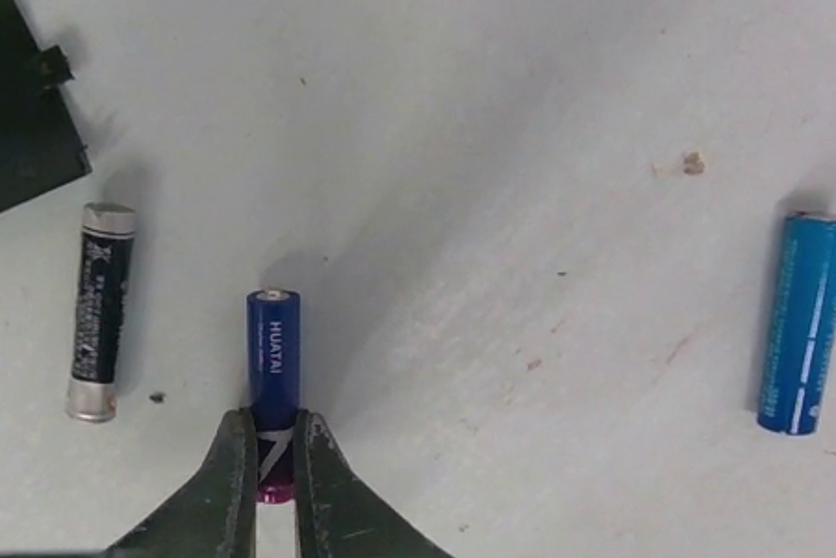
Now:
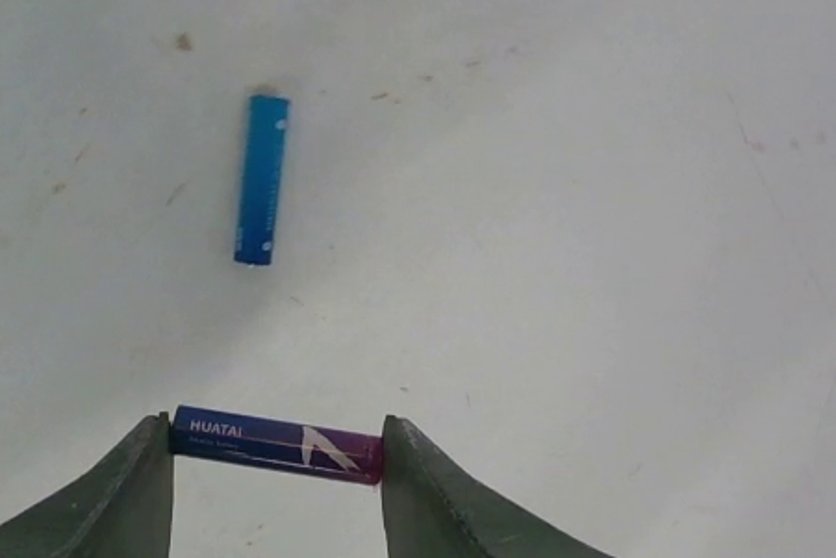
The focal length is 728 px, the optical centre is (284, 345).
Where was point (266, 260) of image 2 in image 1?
[809, 428]
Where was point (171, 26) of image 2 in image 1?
[676, 148]
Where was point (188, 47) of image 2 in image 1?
[698, 168]
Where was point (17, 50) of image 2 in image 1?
[485, 220]
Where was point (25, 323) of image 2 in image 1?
[496, 510]
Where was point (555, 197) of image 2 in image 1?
out of view
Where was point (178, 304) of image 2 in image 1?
[678, 475]
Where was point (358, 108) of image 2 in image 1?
out of view
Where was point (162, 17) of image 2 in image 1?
[663, 140]
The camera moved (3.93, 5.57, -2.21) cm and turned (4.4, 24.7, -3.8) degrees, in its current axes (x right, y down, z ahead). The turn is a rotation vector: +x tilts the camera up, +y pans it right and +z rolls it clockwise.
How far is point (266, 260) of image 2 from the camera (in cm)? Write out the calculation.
Match in image 1: (809, 428)
Lens distortion: too large to triangulate
Depth ≈ 19.4 cm
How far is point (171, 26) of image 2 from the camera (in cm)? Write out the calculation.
Match in image 1: (676, 148)
Lens distortion: small
Without the rotation = (676, 148) rotated by (-4.4, -24.7, 3.8) degrees = (335, 240)
Disparity in y = 240 − 26 = 214 px
Pixels from centre = 240 − 345 = -105 px
Depth = (focal length × move down − pixels from centre × move ahead) ÷ disparity = (728 × 5.57 − (-105) × (-2.21)) ÷ 214 = (4054.96 − 232.05) ÷ 214 = 3822.91 ÷ 214 = 17.9 cm
